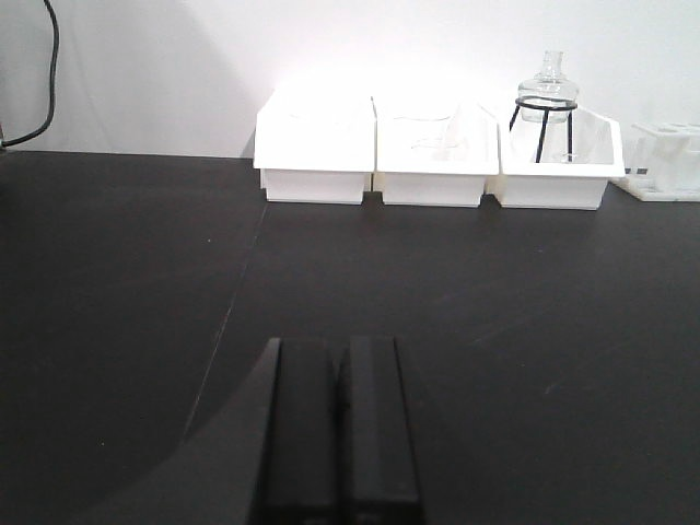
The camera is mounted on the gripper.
Which is closer: pixel x=115, y=243, pixel x=222, y=413?
=> pixel x=222, y=413
Distance of pixel x=493, y=226 from the lens? Answer in centimeters. Just the number.
=> 65.2
Under 99 centimetres from the camera, pixel x=445, y=284? (Y/N)
=> Y
